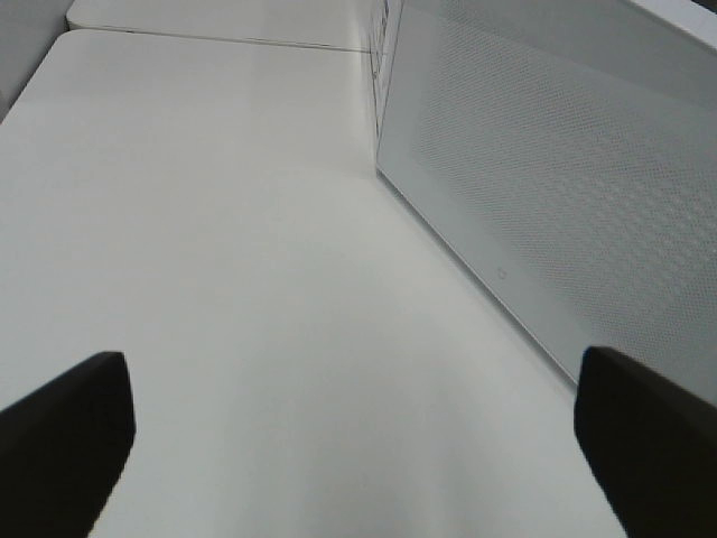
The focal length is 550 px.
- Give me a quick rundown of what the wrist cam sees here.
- Two dark gripper fingers come in from the lower left and lower right over a mostly empty white surface. At the upper right there's a big grey panel with a fine mesh or dotted texture and a plain border. No small loose objects are in view.
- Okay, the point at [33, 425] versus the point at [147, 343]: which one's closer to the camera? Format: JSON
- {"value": "point at [33, 425]"}
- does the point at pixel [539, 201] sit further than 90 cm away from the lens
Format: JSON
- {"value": false}
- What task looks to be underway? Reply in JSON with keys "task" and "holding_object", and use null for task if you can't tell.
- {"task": null, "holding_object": false}
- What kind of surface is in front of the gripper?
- It's a smooth, plain white surface, like a tabletop or counter.
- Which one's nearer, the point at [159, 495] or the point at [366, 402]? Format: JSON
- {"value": "point at [159, 495]"}
